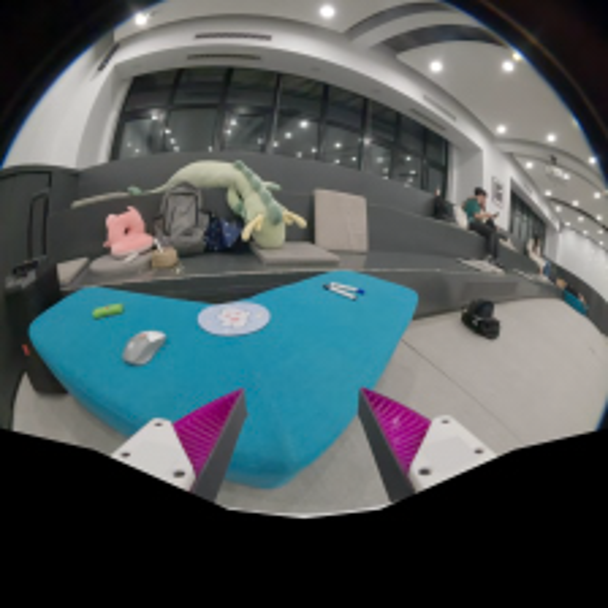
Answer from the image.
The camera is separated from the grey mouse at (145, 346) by 0.41 meters.
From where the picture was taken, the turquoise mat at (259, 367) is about 0.44 meters away.
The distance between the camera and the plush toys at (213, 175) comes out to 1.29 meters.
